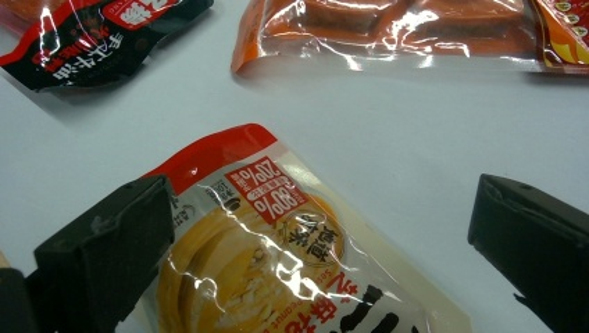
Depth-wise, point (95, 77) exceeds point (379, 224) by 1.4 inches.
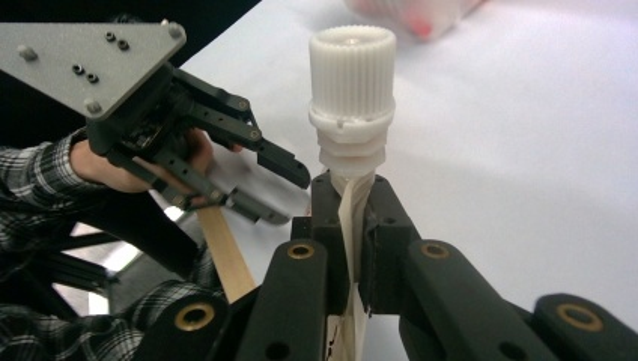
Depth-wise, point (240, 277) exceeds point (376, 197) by 5.8 inches.
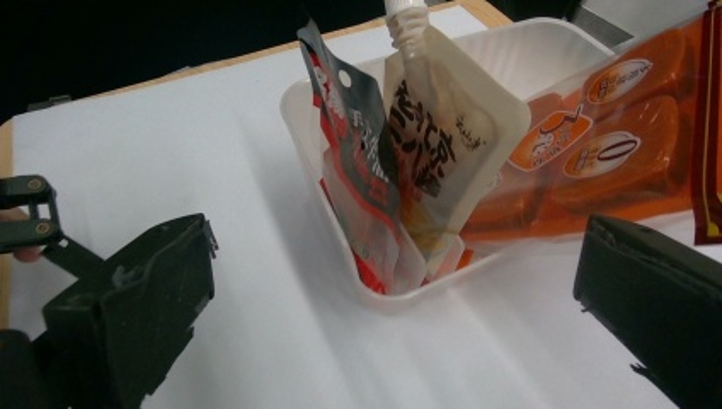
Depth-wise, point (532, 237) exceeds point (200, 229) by 5.2 inches.
